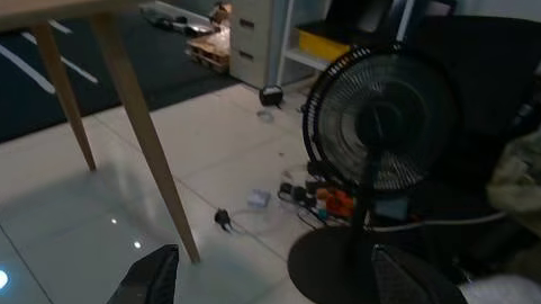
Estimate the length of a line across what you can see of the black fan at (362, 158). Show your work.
Real size ≈ 59.3 cm
Endpoints: (305, 295), (408, 50)
Size in the image = sqrt((408 - 305)^2 + (295 - 50)^2) = 266 px
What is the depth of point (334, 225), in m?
1.325
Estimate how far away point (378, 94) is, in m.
0.916
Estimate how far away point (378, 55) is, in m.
0.886
